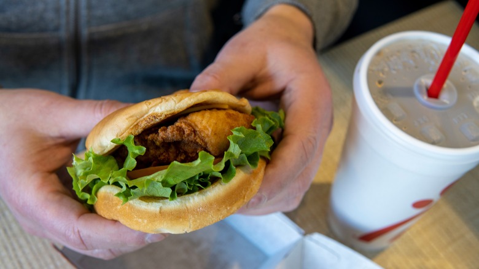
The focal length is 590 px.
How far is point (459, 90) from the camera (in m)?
0.40
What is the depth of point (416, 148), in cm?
36.8
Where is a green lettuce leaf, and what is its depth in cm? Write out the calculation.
Pixel: (175, 171)
Edge pixels: (74, 188), (273, 142)
Span in the image = √((273 − 74)² + (188 − 142)²) = 204 px
True span ≈ 12.0 cm
Depth = focal length × true span / span in the image = 590 × 12.0 / 204 = 34.7 cm
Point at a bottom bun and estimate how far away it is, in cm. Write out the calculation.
Pixel: (182, 206)
Edge pixels: (99, 214), (256, 192)
Span in the image = √((256 − 99)² + (214 − 192)²) = 159 px
True span ≈ 9.3 cm
Depth = focal length × true span / span in the image = 590 × 9.3 / 159 = 34.5 cm
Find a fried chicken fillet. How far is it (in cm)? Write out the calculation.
Pixel: (188, 137)
Edge pixels: (117, 158), (253, 116)
Span in the image = √((253 − 117)² + (158 − 116)²) = 142 px
True span ≈ 8.7 cm
Depth = focal length × true span / span in the image = 590 × 8.7 / 142 = 36.1 cm
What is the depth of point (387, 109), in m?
0.39
